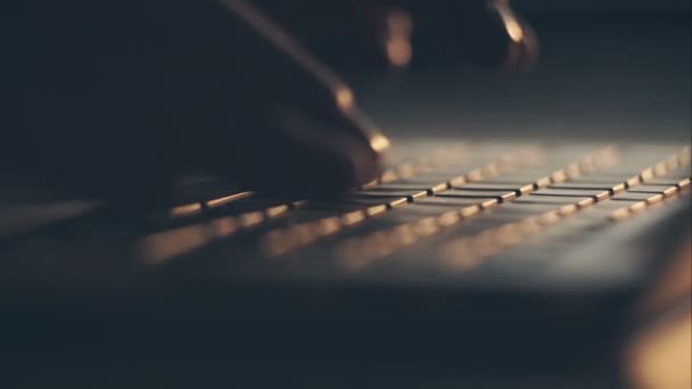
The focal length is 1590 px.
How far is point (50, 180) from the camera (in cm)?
40.7
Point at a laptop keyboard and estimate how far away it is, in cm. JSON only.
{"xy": [434, 209], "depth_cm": 34.8}
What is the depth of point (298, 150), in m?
0.374
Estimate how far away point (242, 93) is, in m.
0.391
